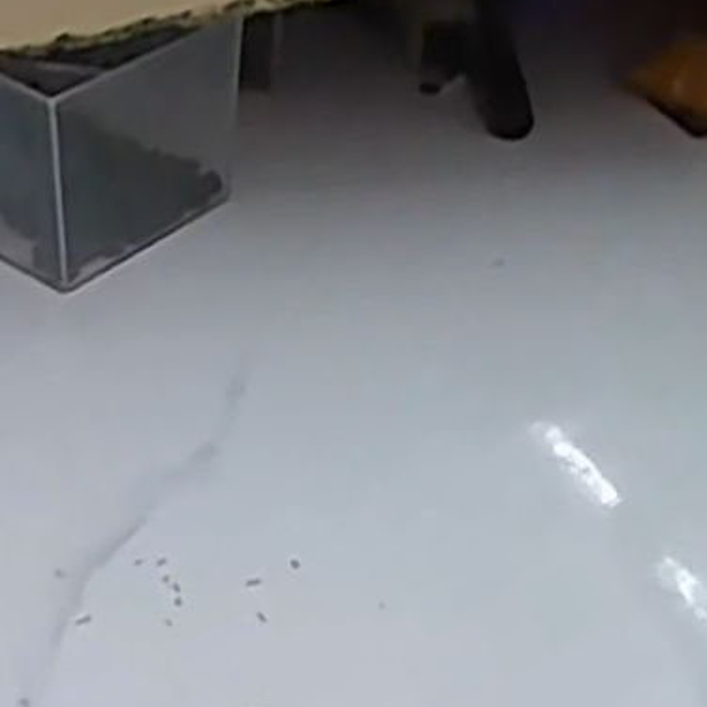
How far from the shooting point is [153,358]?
416 mm

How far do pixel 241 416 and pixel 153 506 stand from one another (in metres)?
0.04

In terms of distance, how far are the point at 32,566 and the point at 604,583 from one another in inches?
5.87

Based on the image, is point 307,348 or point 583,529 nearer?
point 583,529

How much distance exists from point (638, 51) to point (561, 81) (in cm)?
3.3

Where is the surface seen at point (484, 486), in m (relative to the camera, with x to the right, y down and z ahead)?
(0.037, 0.037, 0.384)

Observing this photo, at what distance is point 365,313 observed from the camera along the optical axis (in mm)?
442

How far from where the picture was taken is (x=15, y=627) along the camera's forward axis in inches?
12.96

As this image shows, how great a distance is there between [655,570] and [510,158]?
219 mm

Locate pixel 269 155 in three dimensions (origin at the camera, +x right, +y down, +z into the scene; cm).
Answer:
(-3.3, -7.7, 53.4)

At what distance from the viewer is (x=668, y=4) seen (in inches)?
22.52

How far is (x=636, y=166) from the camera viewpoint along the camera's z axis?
53.8cm

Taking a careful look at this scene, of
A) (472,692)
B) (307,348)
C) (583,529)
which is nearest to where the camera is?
(472,692)

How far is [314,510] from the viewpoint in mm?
372

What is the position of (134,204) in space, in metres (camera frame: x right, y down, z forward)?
(-0.075, -0.051, 0.462)

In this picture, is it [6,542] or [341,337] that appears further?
[341,337]

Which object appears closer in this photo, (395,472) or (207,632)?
(207,632)

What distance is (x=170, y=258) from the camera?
46.7 centimetres

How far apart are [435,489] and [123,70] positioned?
16.4 cm

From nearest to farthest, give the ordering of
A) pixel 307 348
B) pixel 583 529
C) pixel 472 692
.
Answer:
pixel 472 692 < pixel 583 529 < pixel 307 348

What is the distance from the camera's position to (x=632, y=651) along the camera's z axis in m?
0.34

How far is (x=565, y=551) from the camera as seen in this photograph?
0.37 meters

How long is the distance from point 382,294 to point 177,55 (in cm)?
10.2
